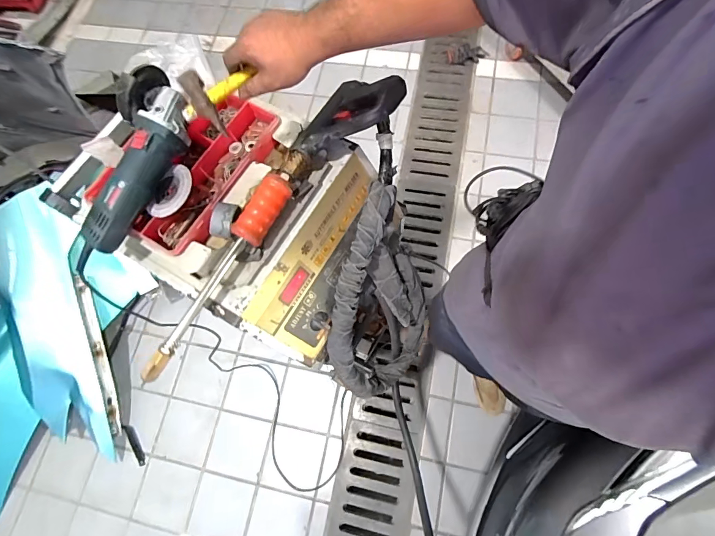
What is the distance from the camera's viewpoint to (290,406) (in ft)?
4.54

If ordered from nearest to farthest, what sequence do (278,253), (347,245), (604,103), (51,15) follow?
(604,103) < (278,253) < (347,245) < (51,15)

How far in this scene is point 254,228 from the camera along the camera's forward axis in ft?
1.91

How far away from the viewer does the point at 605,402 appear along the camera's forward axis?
35.1 cm

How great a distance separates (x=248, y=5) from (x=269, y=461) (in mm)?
2358

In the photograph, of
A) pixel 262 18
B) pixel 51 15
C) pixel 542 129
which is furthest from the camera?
pixel 51 15

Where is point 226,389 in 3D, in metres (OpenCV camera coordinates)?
(-0.487, 0.453, 1.406)

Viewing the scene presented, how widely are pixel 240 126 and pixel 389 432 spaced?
1126mm

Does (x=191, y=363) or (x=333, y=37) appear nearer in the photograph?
(x=333, y=37)

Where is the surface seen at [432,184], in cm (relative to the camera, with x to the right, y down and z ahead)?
(32.3, -36.0, 162.6)

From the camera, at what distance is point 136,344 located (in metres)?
1.46

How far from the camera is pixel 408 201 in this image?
1.61 m

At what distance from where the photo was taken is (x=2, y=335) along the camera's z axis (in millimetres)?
1323

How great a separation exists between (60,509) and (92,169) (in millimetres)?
1331

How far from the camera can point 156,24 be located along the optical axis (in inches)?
81.94

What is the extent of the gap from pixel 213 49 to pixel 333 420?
1.88 meters

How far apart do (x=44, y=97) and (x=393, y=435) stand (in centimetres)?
192.2

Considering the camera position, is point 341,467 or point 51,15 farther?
point 51,15

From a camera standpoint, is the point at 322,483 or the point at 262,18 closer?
the point at 262,18

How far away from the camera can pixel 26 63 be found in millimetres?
1340

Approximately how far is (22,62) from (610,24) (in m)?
1.82

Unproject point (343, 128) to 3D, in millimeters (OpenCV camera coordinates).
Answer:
(-22, -214, 580)

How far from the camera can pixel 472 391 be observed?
4.421ft
